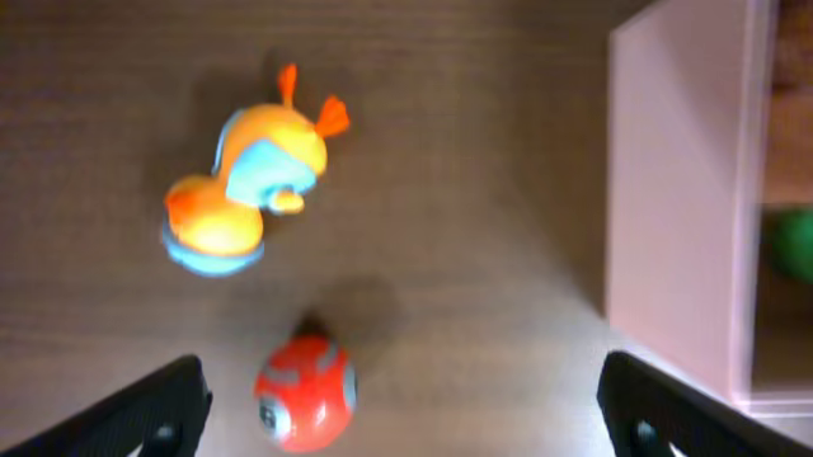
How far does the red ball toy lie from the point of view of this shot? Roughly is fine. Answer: About 9 inches.
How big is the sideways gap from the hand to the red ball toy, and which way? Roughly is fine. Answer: Something like 2 inches to the left.
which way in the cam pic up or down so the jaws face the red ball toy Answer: Shift down.
